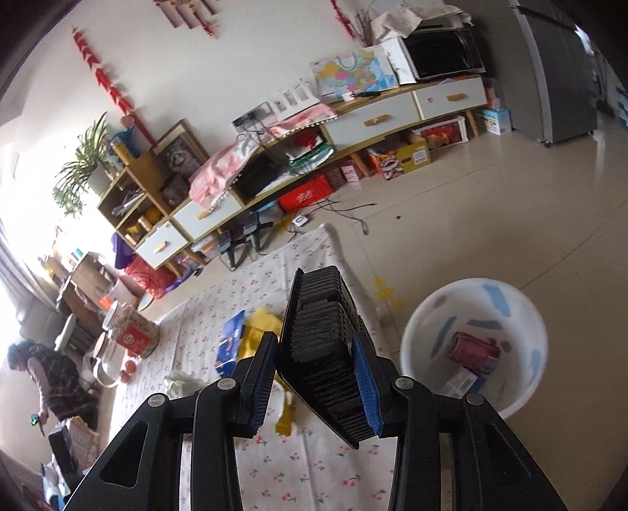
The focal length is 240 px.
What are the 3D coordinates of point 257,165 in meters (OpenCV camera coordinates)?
(-0.300, -0.578, 1.136)

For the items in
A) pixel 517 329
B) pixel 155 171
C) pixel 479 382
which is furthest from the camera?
pixel 155 171

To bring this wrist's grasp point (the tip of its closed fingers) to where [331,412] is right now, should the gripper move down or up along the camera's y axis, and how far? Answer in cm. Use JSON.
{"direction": "down", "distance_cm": 3.8}

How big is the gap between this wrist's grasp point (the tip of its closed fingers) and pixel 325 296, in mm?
27

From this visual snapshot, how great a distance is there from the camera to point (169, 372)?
1.373ft

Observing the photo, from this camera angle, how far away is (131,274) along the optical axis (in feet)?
4.362

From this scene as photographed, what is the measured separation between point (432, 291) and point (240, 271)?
1.684ft

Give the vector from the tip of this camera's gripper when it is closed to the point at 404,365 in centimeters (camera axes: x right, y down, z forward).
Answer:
(10.1, 6.5, 12.2)

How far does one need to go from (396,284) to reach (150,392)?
0.729 metres

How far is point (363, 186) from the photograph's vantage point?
1155mm

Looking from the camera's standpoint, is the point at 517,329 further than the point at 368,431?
Yes

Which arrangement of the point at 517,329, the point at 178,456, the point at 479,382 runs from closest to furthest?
the point at 178,456 < the point at 517,329 < the point at 479,382

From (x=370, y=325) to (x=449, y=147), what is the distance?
128.1 centimetres

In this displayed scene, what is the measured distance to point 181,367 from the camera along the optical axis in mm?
418

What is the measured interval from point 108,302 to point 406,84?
2.525 meters

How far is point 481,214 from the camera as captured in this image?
2.307ft

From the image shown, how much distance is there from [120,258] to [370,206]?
1.588 m

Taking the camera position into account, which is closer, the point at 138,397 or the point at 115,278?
the point at 138,397

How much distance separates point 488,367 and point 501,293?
0.140 m

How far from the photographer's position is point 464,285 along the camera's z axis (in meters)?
0.276

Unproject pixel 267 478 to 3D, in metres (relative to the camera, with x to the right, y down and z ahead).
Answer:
(-0.059, 0.244, 0.215)

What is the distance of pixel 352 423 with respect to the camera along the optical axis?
0.414 ft

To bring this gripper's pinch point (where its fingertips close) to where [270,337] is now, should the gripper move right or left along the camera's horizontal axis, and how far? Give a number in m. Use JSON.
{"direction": "left", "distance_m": 0.022}

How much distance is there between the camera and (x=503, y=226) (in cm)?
62.5

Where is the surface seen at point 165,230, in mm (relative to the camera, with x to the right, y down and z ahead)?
(-859, -263, 1173)

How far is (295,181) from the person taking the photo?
123.6 centimetres

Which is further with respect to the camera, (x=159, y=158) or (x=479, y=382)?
(x=159, y=158)
